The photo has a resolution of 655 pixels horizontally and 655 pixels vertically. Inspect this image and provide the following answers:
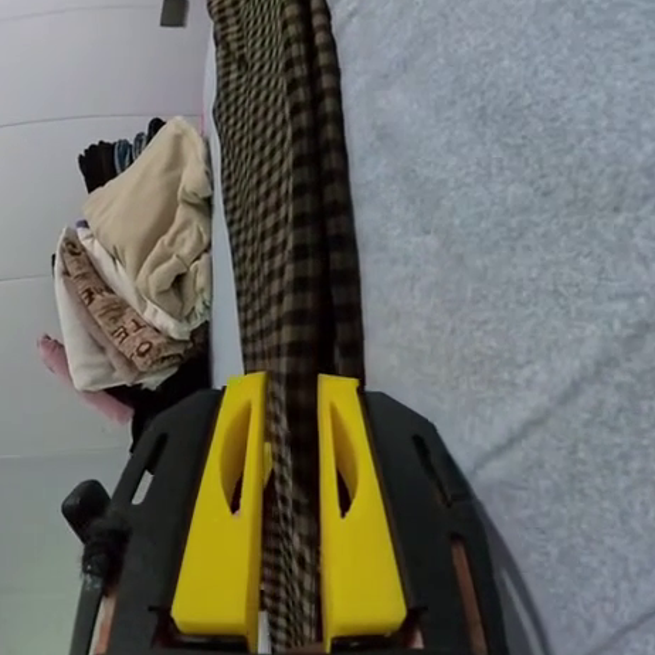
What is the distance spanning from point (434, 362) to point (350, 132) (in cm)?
16.1

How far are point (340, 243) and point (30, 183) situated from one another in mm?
1811

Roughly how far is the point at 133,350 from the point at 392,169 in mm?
878

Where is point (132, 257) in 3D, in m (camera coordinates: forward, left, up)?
(0.950, 0.497, 0.197)

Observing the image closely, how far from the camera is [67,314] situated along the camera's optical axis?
36.47 inches

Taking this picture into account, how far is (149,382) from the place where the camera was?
1088 mm

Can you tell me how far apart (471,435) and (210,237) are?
0.938 m

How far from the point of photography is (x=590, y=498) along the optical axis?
0.304ft

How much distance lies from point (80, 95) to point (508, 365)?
2.073m

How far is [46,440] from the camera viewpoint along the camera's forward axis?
1.368 meters

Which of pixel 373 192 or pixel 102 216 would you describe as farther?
pixel 102 216

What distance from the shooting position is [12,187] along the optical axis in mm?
1348

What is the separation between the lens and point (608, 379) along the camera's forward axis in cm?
9.2

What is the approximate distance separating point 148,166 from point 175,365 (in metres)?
0.581

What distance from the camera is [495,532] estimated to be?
0.124 m

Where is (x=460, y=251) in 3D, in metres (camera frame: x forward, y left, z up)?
(0.155, -0.053, 0.031)

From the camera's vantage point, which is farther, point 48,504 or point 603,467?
point 48,504

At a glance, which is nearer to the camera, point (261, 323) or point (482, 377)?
point (482, 377)

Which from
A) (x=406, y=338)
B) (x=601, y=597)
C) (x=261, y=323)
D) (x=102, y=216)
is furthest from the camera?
(x=102, y=216)

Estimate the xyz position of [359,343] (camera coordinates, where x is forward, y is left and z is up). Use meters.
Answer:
(0.228, -0.018, -0.009)

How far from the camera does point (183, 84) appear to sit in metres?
1.618

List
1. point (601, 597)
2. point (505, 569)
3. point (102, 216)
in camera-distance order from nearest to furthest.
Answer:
1. point (601, 597)
2. point (505, 569)
3. point (102, 216)

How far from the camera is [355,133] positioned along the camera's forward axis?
0.784ft
